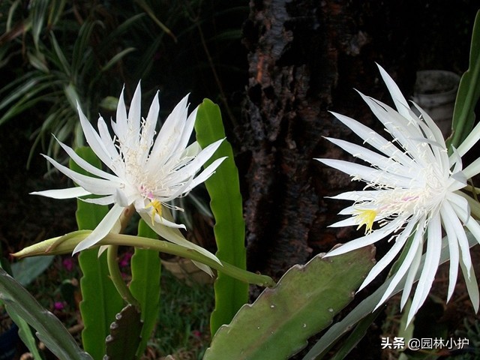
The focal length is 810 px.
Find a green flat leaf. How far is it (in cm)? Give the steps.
Position in the image: (224, 216)
Edge pixels: (211, 101), (229, 322)
Size in pixels = √((229 − 211)² + (322 − 101)²) = 222 px
Real size ≈ 19.3 cm
Depth = focal length × real size ÷ size in pixels = 810 × 19.3 ÷ 222 = 70.4 cm
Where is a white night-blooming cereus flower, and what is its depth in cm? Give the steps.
Position in the image: (139, 168)
Edge pixels: (34, 193), (221, 141)
Size in pixels = √((221 − 34)² + (193 − 141)²) = 194 px
Real size ≈ 15.1 cm
Depth = focal length × real size ÷ size in pixels = 810 × 15.1 ÷ 194 = 63.0 cm
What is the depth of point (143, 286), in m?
0.756
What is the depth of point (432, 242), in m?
0.550
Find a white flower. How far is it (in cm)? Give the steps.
Position in the image: (409, 196)
Edge pixels: (379, 68), (447, 300)
Size in pixels = √((447 − 379)² + (300 − 68)²) = 242 px
Real size ≈ 17.1 cm
Depth = focal length × real size ÷ size in pixels = 810 × 17.1 ÷ 242 = 57.2 cm
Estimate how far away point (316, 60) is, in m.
0.796
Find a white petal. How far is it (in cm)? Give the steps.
Position in the image: (427, 265)
Edge pixels: (409, 323), (439, 214)
Size in pixels = √((439 − 409)² + (323 − 214)²) = 113 px
Real size ≈ 7.6 cm
Depth = focal length × real size ÷ size in pixels = 810 × 7.6 ÷ 113 = 54.5 cm
